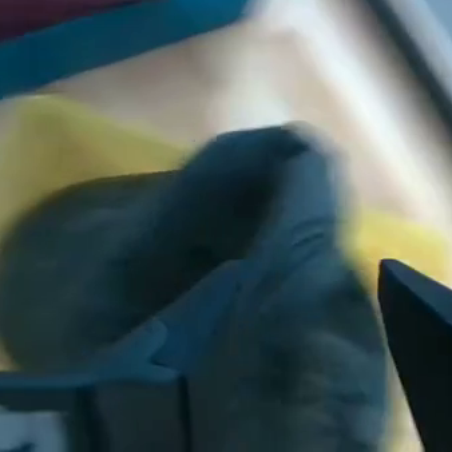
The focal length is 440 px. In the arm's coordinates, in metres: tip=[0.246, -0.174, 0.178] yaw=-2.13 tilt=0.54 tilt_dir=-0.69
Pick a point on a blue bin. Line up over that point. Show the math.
Blue bin: pixel (0, 70)
Spot straight below the gripper: (319, 286)
Offset right in the picture ≈ -0.166 m
Offset up in the picture ≈ 0.127 m
Picture right, in the arm's axes = (cos(yaw), sin(yaw)) = (cos(-2.13), sin(-2.13)) = (-0.531, -0.848)
Picture up, in the arm's axes = (-sin(yaw), cos(yaw)) = (0.848, -0.531)
Move = offset right × picture right + offset up × picture up = -0.166 × (-0.531, -0.848) + 0.127 × (0.848, -0.531) = (0.196, 0.073) m
New position = tip + move = (0.246, -0.174) + (0.196, 0.073) = (0.442, -0.101) m
Length of the move = √(0.196² + 0.073²) = 0.209 m
Lined up before the move (within 0.02 m)? 0.209 ≥ 0.02, so no
